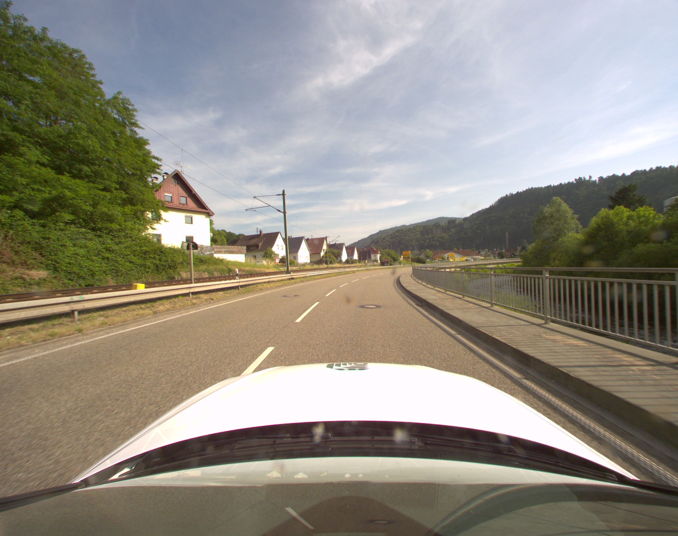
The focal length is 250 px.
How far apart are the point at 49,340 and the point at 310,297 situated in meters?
8.43

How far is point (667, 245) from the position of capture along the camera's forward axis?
22167mm

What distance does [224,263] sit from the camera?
962 inches

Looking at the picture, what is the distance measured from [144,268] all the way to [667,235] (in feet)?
153

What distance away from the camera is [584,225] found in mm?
41060

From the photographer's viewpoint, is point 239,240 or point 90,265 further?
point 239,240

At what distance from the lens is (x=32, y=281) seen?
35.8 ft

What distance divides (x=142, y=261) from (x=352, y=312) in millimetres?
16103

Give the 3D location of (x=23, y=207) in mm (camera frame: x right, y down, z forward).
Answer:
(-16106, -2900, 12742)

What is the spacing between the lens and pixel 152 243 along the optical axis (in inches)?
718

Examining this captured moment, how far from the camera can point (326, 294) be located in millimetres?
13528

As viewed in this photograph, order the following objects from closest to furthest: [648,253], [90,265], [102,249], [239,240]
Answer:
[90,265] < [102,249] < [648,253] < [239,240]

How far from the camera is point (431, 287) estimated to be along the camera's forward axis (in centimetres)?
1506

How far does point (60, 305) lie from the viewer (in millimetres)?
5505

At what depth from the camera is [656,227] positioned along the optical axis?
25498 mm

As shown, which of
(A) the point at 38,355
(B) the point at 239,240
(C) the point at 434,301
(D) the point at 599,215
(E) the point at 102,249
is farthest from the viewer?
(B) the point at 239,240

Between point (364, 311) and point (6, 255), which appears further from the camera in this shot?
point (6, 255)

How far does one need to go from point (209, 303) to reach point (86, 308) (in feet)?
12.2

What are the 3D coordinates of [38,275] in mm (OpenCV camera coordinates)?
(-13635, 413, 11343)

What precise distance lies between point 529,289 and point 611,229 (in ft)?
117

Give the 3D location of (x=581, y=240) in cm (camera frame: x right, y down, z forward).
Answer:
(3166, -335, 3376)

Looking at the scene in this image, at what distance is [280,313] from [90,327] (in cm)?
434

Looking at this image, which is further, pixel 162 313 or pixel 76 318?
pixel 162 313
